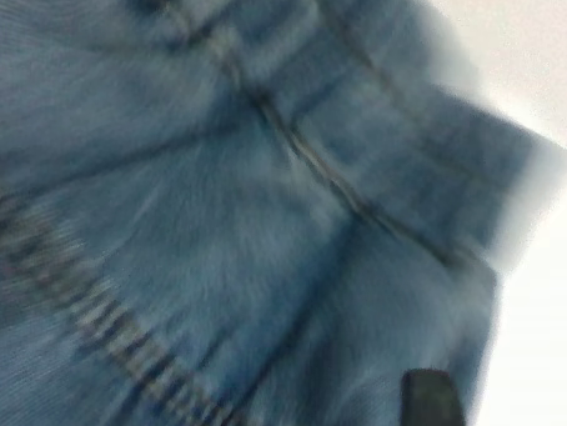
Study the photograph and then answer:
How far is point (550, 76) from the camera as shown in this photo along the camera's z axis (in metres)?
0.43

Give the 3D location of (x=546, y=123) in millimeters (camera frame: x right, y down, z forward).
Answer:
(143, -49, 417)

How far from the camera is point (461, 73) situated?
38.4 cm

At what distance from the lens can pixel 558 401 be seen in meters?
0.38

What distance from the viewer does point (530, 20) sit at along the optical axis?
1.401 ft

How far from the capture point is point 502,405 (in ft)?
1.17

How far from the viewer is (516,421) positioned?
1.180 feet

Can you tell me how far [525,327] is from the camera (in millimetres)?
376

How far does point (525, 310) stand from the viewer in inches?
14.89

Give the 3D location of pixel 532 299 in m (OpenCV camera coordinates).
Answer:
(0.127, 0.044, 0.383)

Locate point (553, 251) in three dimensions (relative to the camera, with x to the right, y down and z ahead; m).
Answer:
(0.143, 0.020, 0.400)

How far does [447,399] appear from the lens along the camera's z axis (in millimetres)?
112

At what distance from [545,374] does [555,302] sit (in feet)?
0.13

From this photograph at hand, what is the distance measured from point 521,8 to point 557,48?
35 mm
